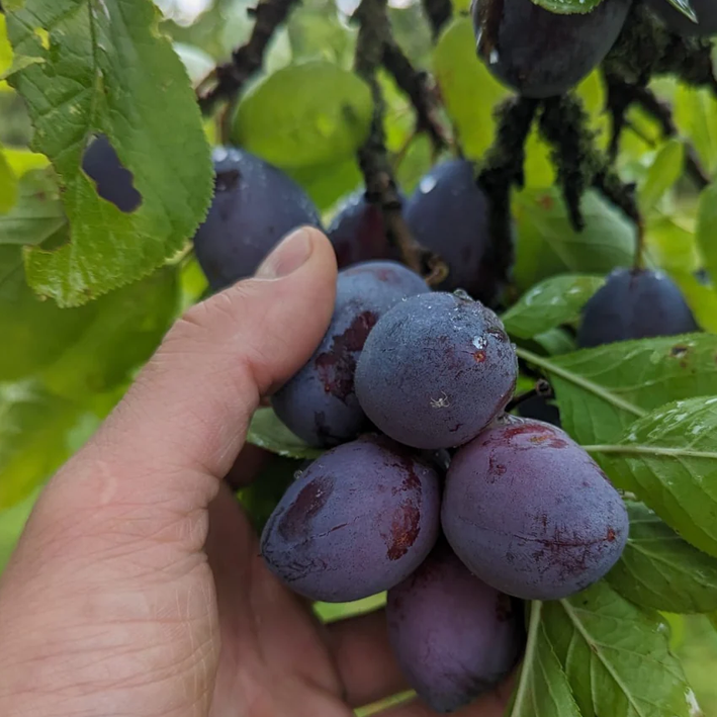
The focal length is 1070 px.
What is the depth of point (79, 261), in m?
0.24
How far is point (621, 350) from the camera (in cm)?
26.7
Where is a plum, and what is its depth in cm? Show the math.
Pixel: (532, 511)
Opposite edges: (459, 450), (605, 573)
Span in the image = sqrt((605 - 459)^2 + (573 - 450)^2) = 191 px
Real span: about 3.9 cm
Distance from the camera = focal length * real span / span in the image = 1070 * 3.9 / 191 = 21.8 cm
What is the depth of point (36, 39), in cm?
22.2
